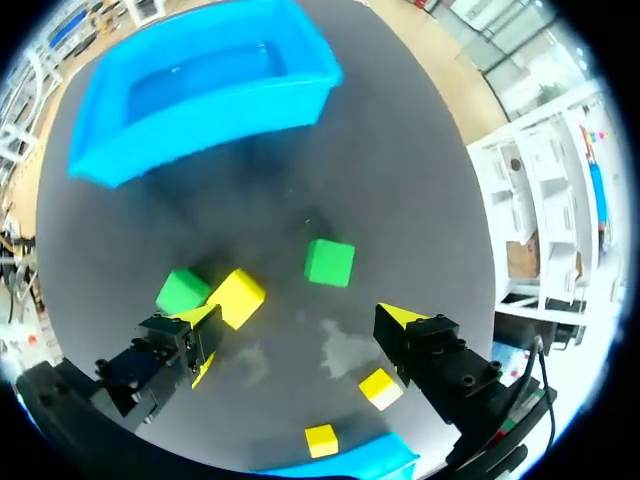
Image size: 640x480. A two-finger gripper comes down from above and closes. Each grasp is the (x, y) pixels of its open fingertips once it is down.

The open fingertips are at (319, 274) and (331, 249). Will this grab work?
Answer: No

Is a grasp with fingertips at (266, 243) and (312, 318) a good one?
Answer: No

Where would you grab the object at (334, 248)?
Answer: [[294, 255], [355, 267]]

